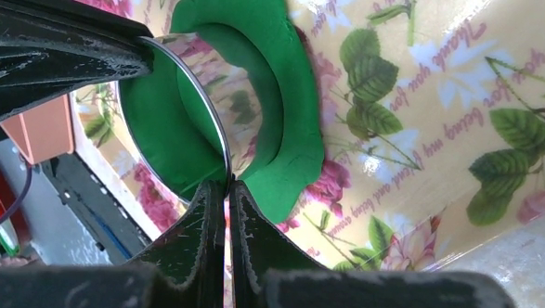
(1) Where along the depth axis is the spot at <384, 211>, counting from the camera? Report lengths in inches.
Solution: The spot at <384, 211> sits about 5.8 inches away.
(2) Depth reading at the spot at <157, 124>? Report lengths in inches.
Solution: 7.0 inches or so.
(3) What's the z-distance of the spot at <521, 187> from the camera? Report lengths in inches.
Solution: That's 4.1 inches.
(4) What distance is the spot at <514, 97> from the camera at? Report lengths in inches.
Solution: Roughly 4.1 inches.
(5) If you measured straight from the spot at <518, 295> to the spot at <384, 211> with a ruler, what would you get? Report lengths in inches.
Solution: Best guess: 1.8 inches.
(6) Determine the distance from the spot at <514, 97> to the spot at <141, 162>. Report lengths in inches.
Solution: Estimated: 9.0 inches.
